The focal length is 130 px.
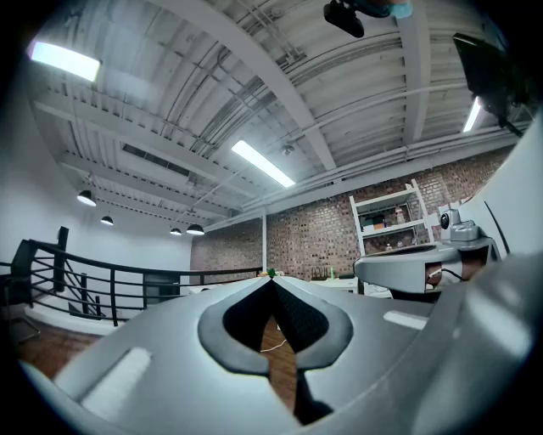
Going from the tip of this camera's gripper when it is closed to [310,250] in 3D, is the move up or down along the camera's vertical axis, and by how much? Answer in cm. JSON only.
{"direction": "down", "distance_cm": 67.8}

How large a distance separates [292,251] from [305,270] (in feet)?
1.64

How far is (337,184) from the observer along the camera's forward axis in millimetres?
2534

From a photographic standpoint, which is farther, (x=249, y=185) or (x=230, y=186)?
(x=249, y=185)

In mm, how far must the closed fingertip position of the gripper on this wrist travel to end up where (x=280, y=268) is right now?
3029

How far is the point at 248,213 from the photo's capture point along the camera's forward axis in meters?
3.85

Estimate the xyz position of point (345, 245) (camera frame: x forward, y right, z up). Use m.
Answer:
(2.152, 1.377, -0.569)

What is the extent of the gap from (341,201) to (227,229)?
153.53 inches

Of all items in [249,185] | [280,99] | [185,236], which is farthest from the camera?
[185,236]

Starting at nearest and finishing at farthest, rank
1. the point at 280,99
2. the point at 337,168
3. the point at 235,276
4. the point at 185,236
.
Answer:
the point at 280,99
the point at 337,168
the point at 235,276
the point at 185,236

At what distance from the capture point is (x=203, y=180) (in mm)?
2863

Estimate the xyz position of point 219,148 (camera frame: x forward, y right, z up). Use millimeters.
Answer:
(2002, -914, 1176)

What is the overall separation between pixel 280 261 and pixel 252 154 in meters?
2.40

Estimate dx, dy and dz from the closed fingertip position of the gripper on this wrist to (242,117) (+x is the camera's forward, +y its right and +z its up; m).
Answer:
(1.393, -0.415, 1.411)

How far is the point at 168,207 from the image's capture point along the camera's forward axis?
431.8cm

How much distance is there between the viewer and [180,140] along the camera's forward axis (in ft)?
5.61

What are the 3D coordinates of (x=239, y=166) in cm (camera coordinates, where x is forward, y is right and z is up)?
(253.2, -66.4, 101.0)

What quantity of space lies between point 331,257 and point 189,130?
10.765ft

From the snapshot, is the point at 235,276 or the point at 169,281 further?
the point at 169,281

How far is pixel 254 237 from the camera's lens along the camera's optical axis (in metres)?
3.69

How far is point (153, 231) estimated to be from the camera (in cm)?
427.2

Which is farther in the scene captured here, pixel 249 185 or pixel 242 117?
pixel 249 185

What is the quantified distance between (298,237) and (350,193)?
4.778 feet

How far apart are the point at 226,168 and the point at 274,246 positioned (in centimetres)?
213.9

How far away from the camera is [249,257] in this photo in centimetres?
360.9

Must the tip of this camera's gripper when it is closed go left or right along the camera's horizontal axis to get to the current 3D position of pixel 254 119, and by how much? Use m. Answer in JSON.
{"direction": "left", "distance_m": 0.241}

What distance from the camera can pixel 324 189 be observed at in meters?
2.70
